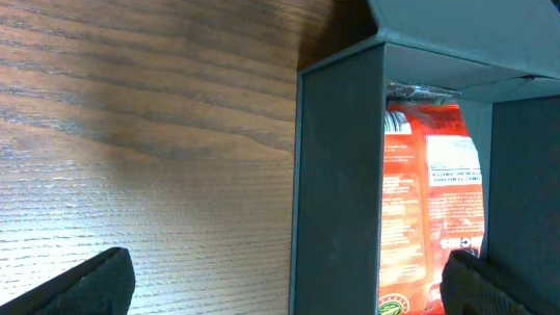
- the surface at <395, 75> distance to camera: 21cm.
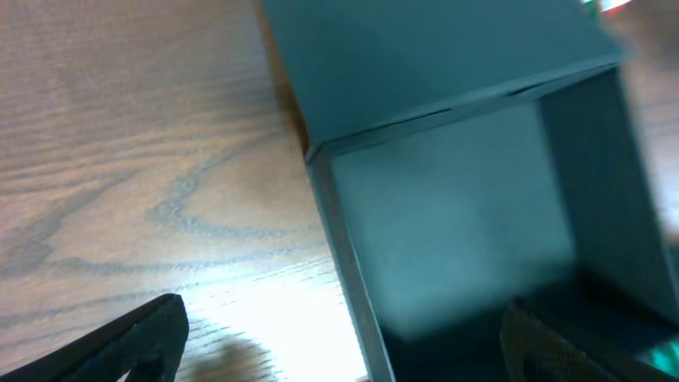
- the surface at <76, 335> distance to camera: 23cm.
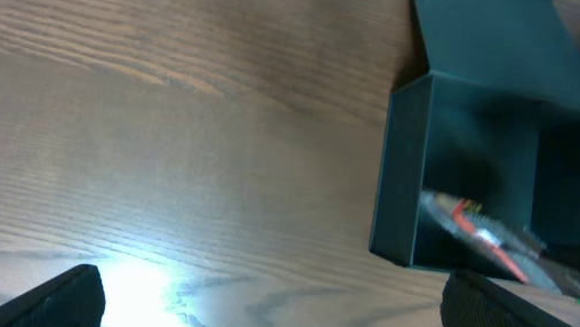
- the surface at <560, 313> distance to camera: 46cm.
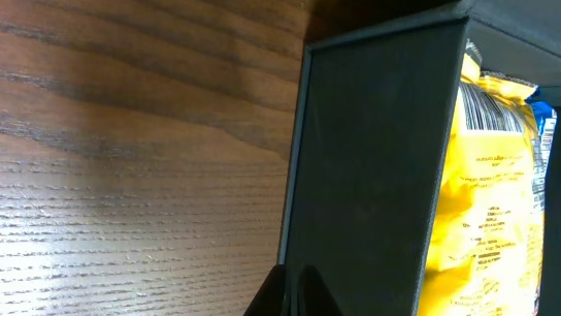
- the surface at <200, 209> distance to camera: 15cm.
